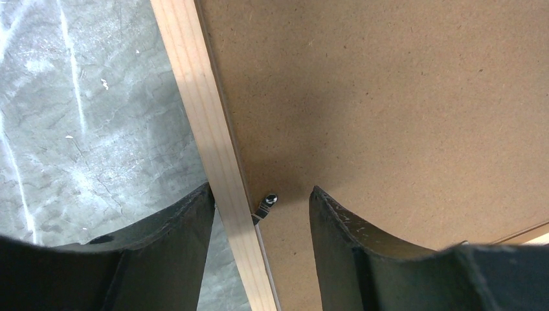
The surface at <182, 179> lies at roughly 14.8 cm from the camera.
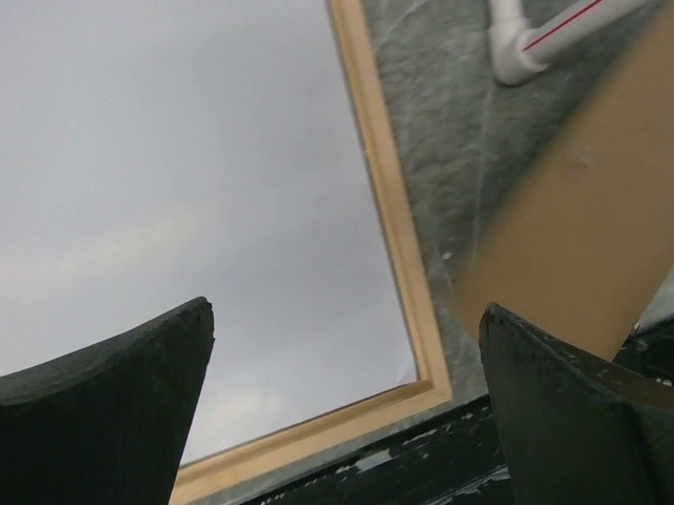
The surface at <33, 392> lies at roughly 7.5 cm from the camera.
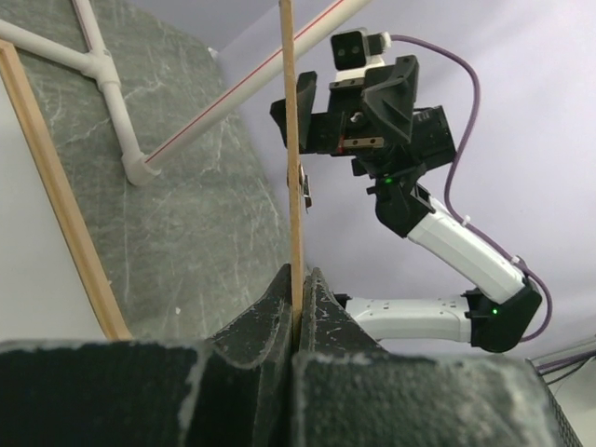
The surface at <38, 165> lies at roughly 50.5 cm from the camera.
